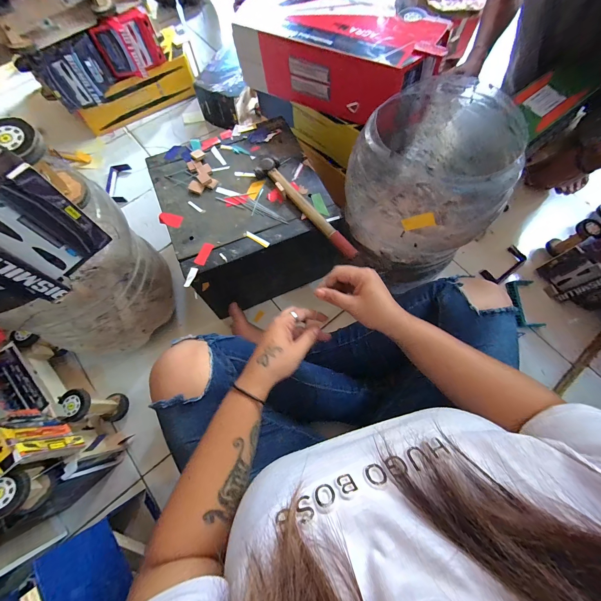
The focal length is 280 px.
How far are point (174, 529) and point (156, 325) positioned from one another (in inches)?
14.62

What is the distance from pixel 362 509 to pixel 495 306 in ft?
1.18

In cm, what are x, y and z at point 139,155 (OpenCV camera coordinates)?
(-44.5, -40.2, 78.8)

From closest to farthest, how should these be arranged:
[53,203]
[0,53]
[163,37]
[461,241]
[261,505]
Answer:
[261,505]
[53,203]
[461,241]
[0,53]
[163,37]

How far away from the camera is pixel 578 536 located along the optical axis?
142mm

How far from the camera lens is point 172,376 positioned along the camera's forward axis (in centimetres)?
39.7

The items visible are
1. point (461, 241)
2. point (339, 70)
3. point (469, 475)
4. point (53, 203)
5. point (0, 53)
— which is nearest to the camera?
point (469, 475)

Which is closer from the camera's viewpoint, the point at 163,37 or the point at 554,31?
the point at 554,31

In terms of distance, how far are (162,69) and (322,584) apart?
1.06 m

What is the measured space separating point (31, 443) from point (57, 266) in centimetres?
23.0

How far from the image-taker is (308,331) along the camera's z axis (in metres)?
0.38

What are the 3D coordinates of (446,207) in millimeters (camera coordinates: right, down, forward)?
(184, -117, 360)

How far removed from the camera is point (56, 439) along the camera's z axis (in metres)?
0.38

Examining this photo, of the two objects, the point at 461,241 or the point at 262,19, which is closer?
the point at 461,241

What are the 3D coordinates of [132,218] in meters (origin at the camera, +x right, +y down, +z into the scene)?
(-0.423, -0.207, 0.716)

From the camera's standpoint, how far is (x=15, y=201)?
240mm

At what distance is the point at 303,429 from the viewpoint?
438 mm

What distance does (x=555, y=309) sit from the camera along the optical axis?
0.66 metres

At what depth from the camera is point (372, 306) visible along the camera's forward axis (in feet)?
1.15

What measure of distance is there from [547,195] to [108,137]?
123.7 centimetres

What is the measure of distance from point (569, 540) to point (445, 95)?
1.826 ft

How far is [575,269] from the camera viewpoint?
0.60 meters

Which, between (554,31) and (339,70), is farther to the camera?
(554,31)
